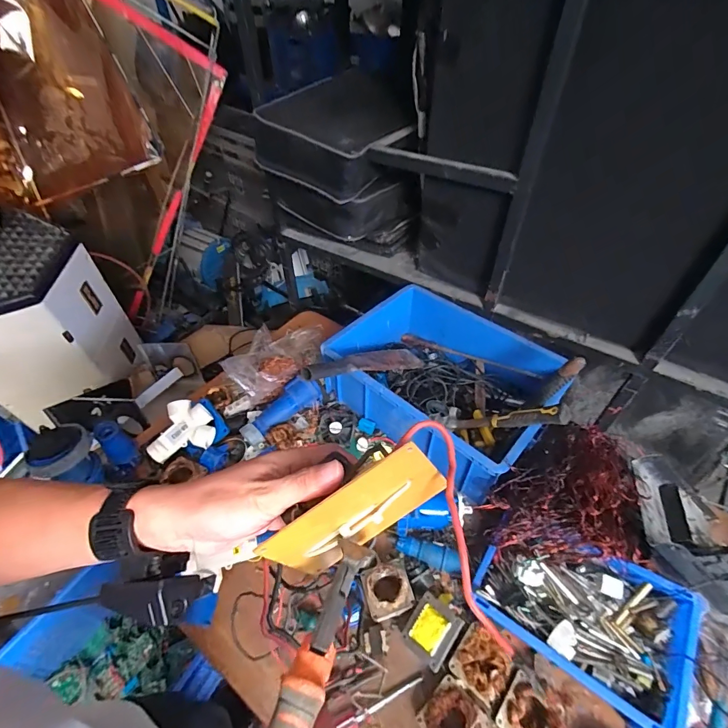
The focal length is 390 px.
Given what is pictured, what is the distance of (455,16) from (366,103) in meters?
0.49

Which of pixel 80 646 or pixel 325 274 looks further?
pixel 325 274

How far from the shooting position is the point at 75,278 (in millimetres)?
1110

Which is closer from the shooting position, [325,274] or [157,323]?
[157,323]

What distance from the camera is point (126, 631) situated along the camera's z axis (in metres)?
1.18

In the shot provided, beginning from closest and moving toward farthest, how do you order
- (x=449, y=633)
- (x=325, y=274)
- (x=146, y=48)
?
(x=449, y=633) < (x=146, y=48) < (x=325, y=274)

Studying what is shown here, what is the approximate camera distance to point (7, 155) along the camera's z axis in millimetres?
1239

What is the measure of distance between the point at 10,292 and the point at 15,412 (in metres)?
0.44

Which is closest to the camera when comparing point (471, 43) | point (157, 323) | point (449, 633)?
point (449, 633)

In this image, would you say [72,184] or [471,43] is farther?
[72,184]

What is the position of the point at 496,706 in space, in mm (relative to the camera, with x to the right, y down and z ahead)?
(204, 528, 593)

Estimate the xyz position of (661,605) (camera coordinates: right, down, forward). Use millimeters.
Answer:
(489, 396, 632)

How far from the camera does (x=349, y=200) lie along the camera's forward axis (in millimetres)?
980

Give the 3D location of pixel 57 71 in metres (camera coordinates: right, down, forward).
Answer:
(-1.010, -0.962, 1.269)

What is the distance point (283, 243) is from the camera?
1297 mm

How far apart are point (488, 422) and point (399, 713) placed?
52.4 cm

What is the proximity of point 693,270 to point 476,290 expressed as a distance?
442mm

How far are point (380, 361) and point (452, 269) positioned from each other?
33.6cm

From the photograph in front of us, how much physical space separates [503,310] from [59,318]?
3.962 feet

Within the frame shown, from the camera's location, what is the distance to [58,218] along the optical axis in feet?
4.67

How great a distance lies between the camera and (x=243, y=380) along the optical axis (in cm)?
82.4

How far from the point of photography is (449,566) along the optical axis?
0.72 m

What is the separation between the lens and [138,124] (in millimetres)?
1241
